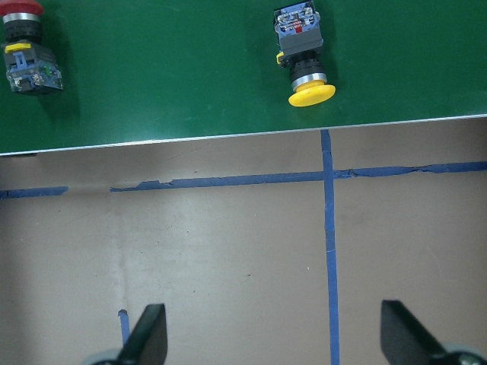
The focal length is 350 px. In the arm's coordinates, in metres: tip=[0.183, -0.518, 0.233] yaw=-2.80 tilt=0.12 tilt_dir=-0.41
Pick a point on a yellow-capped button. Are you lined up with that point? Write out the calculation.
Yellow-capped button: at (312, 93)
Going straight down, the gripper lands at: (277, 230)
Offset right in the picture ≈ 0.031 m
Offset up in the picture ≈ 0.126 m
Picture right, in the arm's axes = (cos(yaw), sin(yaw)) = (cos(-2.80), sin(-2.80)) = (-0.942, -0.335)
Picture up, in the arm's axes = (-sin(yaw), cos(yaw)) = (0.335, -0.942)
Move = offset right × picture right + offset up × picture up = 0.031 × (-0.942, -0.335) + 0.126 × (0.335, -0.942) = (0.013, -0.129) m
Goal = tip + move = (0.183, -0.518) + (0.013, -0.129) = (0.196, -0.647) m
Distance to move = √(0.013² + (-0.129)²) = 0.130 m
Lined up (within 0.02 m)? 0.130 ≥ 0.02, so no
